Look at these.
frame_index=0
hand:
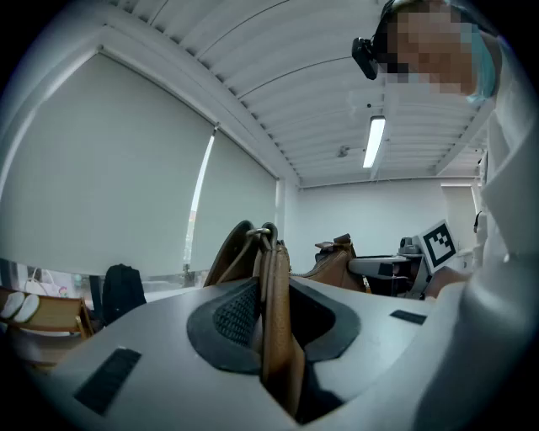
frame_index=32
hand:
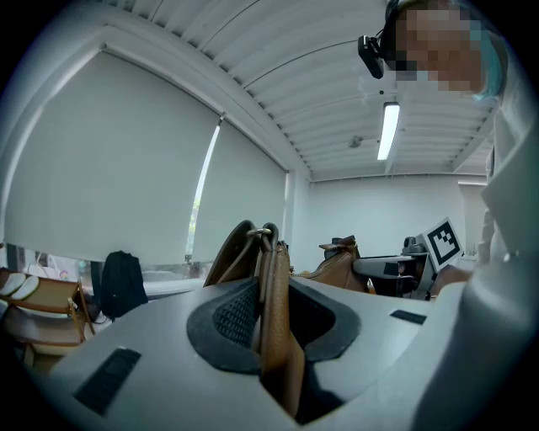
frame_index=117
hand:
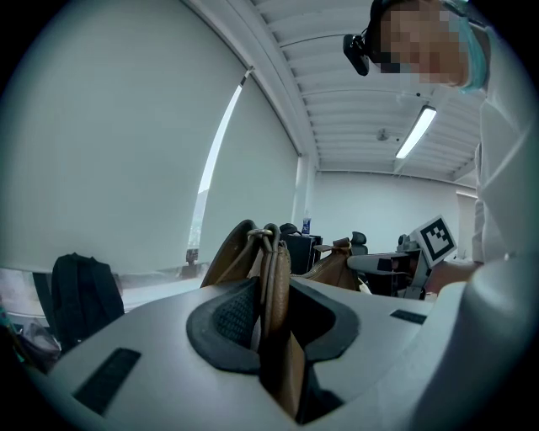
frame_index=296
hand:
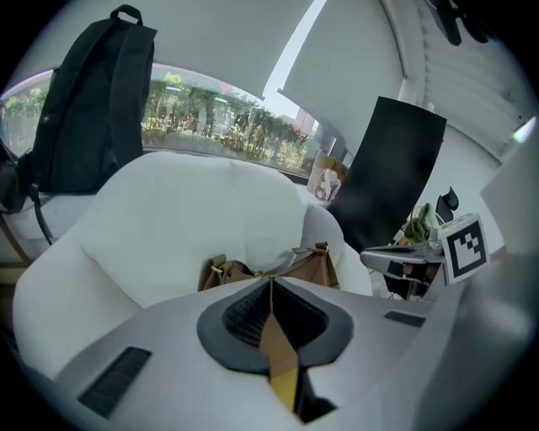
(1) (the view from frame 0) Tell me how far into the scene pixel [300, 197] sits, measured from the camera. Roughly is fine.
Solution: 3.6 meters, roughly.
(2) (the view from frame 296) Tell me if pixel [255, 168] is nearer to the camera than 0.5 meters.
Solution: Yes.
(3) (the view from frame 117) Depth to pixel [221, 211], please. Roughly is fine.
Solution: Estimated at 0.9 meters.
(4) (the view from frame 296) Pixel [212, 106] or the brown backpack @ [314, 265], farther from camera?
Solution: Pixel [212, 106] is farther.
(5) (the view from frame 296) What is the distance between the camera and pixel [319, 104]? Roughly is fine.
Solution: It's about 0.5 meters away.
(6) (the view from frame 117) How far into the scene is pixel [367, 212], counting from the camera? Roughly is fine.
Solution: Pixel [367, 212] sits about 2.5 meters away.
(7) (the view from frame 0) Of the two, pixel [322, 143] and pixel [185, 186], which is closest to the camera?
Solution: Closer: pixel [185, 186]
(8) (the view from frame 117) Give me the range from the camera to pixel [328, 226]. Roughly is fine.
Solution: It's roughly 2.8 meters from the lens.
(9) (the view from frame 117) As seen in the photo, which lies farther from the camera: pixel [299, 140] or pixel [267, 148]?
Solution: It's pixel [299, 140].
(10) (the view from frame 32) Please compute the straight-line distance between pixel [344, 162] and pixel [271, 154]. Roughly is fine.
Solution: About 1.8 meters, straight-line.
